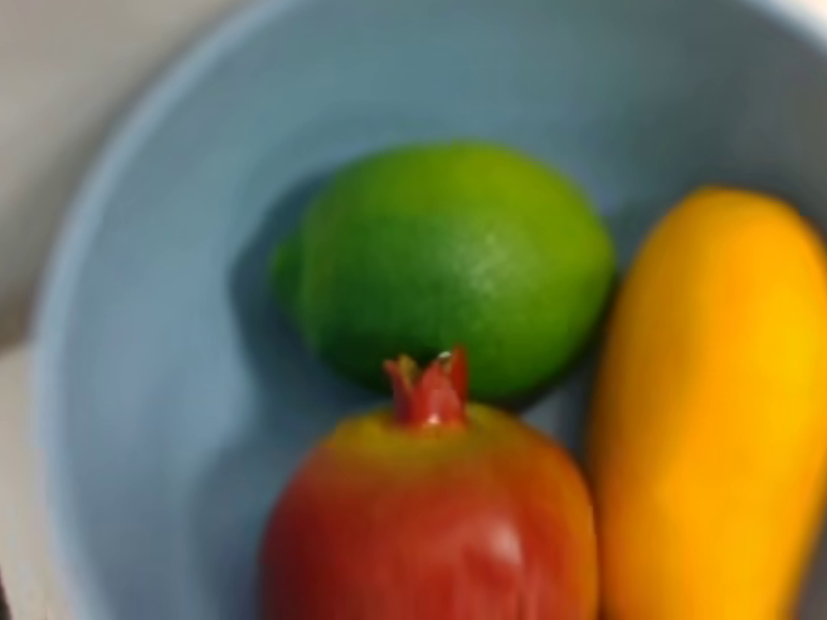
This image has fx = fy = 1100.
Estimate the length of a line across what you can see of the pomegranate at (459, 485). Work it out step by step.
Physical span: about 6.3 cm
Endpoints: (289, 485), (584, 485)
Span in the image = 584 - 289 = 295 px
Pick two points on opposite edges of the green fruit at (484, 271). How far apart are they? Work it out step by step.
Physical span: about 8.3 cm
Endpoints: (279, 248), (610, 286)
Span in the image = sqrt((610 - 279)^2 + (286 - 248)^2) = 333 px
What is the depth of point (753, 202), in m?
0.274
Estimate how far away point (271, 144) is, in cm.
27.6
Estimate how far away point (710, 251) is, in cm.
26.0
